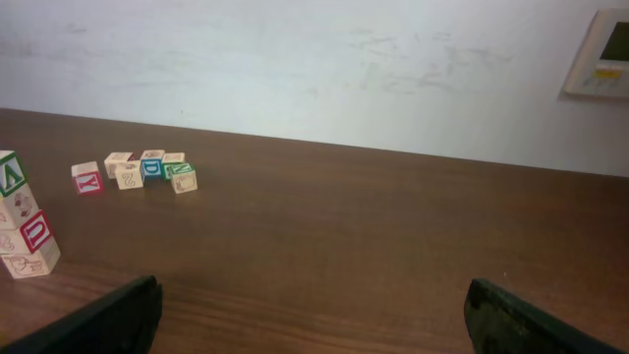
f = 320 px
more distant of point (280, 147) / point (168, 192): Point (280, 147)
estimated depth of point (511, 66): 52.0 centimeters
depth at point (383, 203): 45.9 centimeters
range to point (438, 20): 50.3 centimeters
point (511, 66)–point (280, 147) distance: 41.7 centimeters
